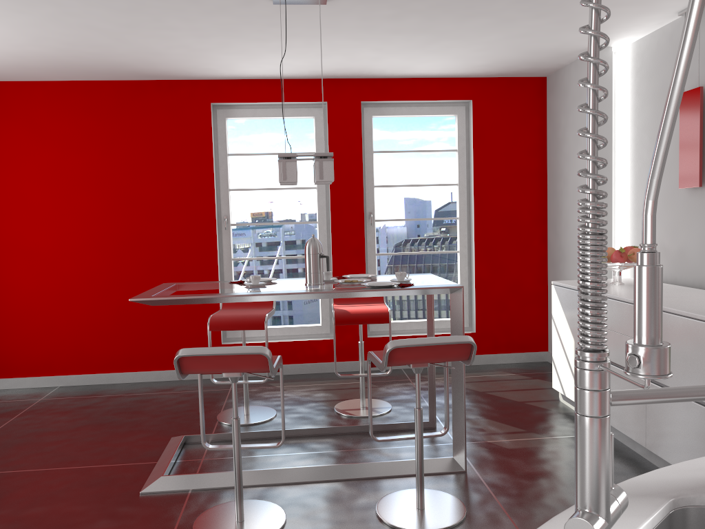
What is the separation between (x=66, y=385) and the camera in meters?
5.29

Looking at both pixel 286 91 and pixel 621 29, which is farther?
pixel 286 91

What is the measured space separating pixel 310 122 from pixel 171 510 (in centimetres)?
356

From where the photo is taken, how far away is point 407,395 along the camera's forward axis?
4722 millimetres

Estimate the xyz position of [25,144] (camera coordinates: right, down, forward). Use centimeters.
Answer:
(-275, -101, 514)

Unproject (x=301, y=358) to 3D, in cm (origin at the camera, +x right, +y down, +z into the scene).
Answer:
(-45, 84, 548)

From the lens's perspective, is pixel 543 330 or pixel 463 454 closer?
pixel 463 454

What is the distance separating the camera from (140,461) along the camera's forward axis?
11.6 feet

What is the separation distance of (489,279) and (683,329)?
106 inches

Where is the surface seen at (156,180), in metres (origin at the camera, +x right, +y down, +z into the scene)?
(-1.69, -0.72, 5.26)

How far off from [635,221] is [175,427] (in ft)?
11.8

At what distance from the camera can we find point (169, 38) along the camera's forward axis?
4074mm

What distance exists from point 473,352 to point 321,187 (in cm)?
318

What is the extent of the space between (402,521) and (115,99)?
4.18m

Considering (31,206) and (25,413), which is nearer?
(25,413)

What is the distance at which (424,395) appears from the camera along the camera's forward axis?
185 inches

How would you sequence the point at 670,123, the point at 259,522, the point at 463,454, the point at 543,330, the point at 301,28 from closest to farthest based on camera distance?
the point at 670,123 < the point at 259,522 < the point at 463,454 < the point at 301,28 < the point at 543,330

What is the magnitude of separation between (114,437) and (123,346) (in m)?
1.50

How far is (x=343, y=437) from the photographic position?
3.85 metres

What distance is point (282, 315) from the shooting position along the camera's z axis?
556 centimetres

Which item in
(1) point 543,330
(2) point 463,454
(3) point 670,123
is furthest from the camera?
(1) point 543,330

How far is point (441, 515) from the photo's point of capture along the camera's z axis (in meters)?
2.77

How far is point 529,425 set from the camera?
396 centimetres
